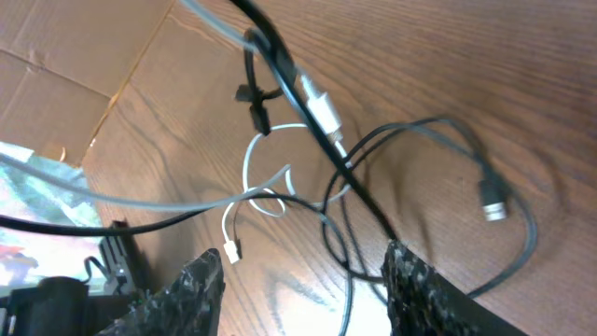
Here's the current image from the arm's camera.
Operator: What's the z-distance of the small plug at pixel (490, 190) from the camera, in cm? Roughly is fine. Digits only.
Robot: 25
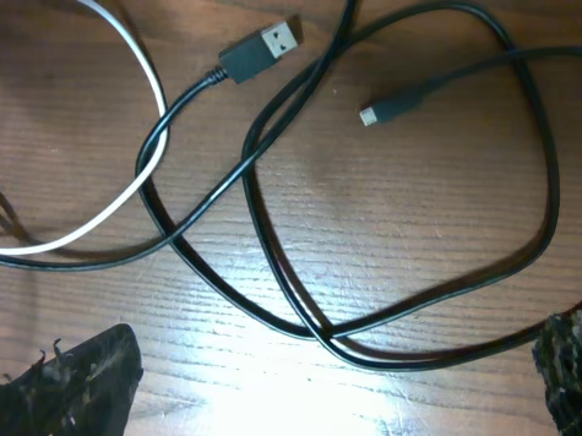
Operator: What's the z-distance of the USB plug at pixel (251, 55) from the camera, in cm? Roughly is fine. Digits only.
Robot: 18
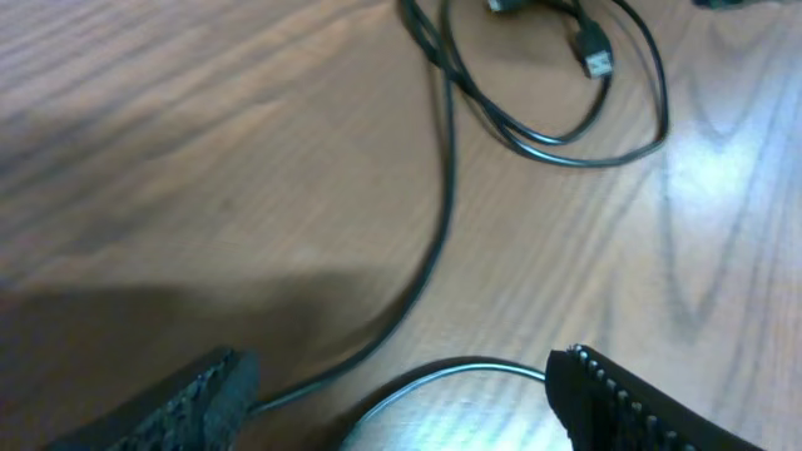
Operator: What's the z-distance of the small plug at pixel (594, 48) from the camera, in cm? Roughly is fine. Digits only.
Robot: 25
